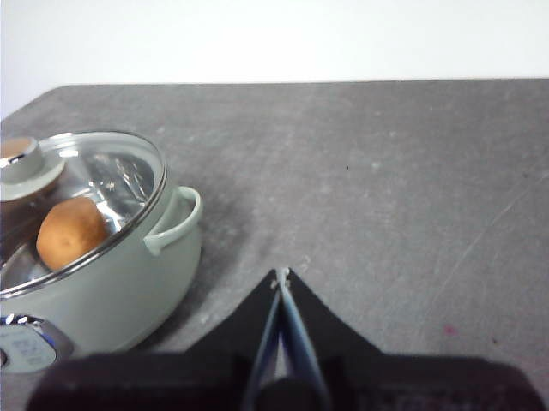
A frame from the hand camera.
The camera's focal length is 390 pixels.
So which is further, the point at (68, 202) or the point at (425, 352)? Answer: The point at (68, 202) is the farther one.
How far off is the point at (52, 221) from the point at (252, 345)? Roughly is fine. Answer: 0.38 m or so.
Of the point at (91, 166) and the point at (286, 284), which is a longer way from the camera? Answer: The point at (91, 166) is the farther one.
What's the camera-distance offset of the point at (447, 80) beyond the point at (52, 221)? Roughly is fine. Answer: About 0.32 m.
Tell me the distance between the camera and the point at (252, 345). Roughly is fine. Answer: Around 0.08 m.
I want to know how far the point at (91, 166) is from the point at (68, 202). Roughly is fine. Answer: It comes to 0.05 m.
